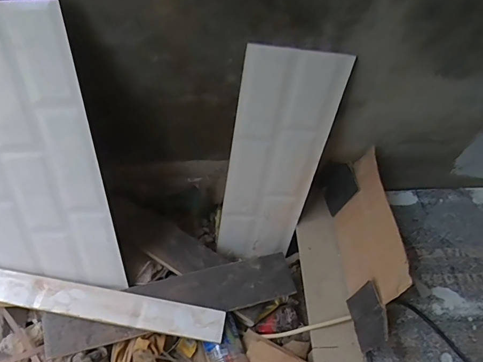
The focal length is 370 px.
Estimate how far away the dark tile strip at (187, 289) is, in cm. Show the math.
Edges: (43, 337), (290, 270)
True span: about 41.1 cm
Span in pixels = sqrt((290 - 43)^2 + (337 - 270)^2) = 256 px
Distance from the camera = focal length * true span / span in pixels = 370 * 41.1 / 256 = 59.4 cm
